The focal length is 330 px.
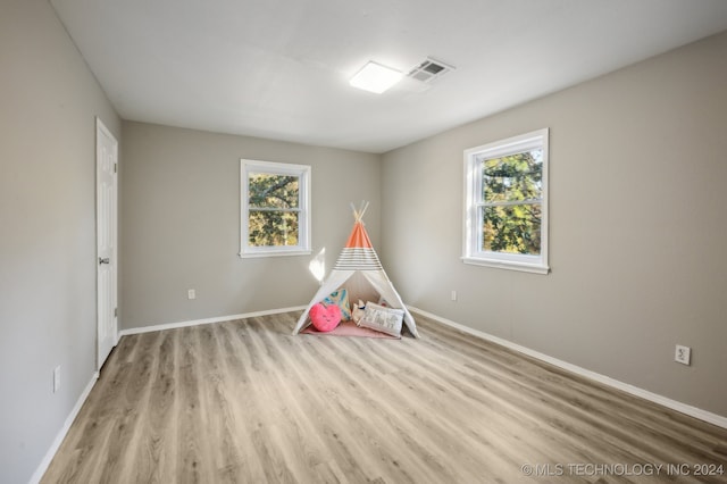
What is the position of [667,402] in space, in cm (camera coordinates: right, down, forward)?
(208, 110, 228)

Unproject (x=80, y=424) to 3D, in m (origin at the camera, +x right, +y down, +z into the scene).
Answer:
(-1.74, 1.12, 2.05)

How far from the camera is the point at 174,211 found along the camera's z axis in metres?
3.96

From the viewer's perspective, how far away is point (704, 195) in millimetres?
2129

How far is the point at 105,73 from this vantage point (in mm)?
2592

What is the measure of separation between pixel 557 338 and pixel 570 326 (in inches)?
6.9

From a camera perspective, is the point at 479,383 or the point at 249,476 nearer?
the point at 249,476

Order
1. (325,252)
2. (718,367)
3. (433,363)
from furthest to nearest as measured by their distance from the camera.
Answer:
(325,252) → (433,363) → (718,367)

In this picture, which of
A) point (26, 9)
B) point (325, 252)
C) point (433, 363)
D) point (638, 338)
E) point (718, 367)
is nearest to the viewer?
point (26, 9)

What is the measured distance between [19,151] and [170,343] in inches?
98.6

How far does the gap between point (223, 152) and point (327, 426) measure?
3.49 meters

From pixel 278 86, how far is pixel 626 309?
3273mm

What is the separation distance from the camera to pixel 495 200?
3639 millimetres

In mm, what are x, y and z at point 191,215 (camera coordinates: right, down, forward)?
(-2087, -324, 4047)

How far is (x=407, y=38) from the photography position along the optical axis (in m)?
2.11

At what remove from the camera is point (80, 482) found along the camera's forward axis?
1.59 meters

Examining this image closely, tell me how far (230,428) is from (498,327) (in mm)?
2676

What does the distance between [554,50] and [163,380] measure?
3772 millimetres

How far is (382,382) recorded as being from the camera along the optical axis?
8.70ft

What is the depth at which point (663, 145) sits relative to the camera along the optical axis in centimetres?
231

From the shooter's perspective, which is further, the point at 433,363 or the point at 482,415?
the point at 433,363

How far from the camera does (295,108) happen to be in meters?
3.34

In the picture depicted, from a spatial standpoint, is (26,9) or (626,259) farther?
(626,259)
